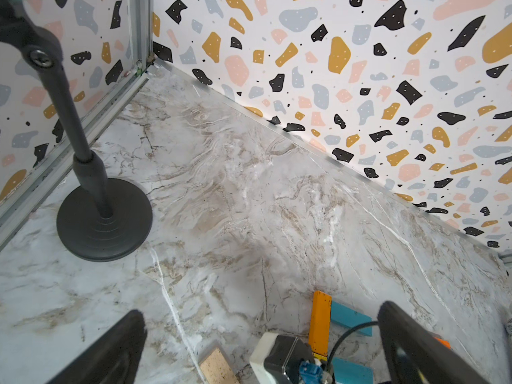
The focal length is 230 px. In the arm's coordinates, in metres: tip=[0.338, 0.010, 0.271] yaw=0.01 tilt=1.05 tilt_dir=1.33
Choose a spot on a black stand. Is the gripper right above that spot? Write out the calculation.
Black stand: pixel (104, 222)
Going straight down, the gripper lands at: (177, 329)
Error right in the image ≈ -0.116 m
Error up in the image ≈ 0.117 m
Image right, in the arm's axes = (cos(yaw), sin(yaw)) = (cos(0.01), sin(0.01)) = (1.000, 0.010)
Image up, in the arm's axes = (-sin(yaw), cos(yaw)) = (-0.010, 1.000)
Move = error right × image right + error up × image up = -0.116 × (1.000, 0.010) + 0.117 × (-0.010, 1.000) = (-0.117, 0.116) m
New position = tip + move = (0.338, 0.010) + (-0.117, 0.116) = (0.221, 0.126) m
Length of the move = √((-0.117)² + 0.116²) = 0.165 m
Lined up (within 0.02 m)? 0.165 ≥ 0.02, so no
